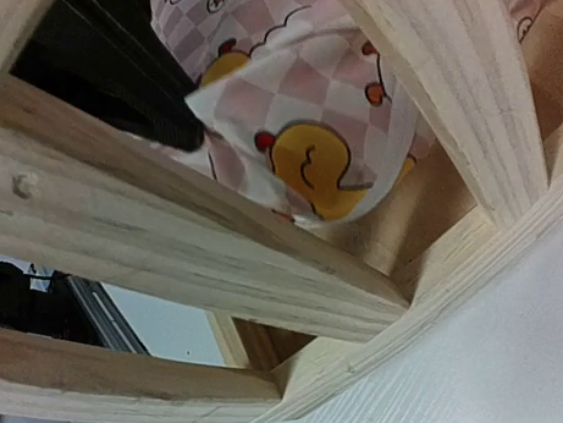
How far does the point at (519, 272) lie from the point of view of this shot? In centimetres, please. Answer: 23.9
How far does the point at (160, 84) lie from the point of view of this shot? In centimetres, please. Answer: 12.2
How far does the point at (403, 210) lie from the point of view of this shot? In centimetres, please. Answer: 19.3
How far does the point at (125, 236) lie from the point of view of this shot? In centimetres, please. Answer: 7.5
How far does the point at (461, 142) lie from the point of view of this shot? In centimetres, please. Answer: 9.3
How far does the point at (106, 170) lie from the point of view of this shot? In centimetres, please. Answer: 6.6
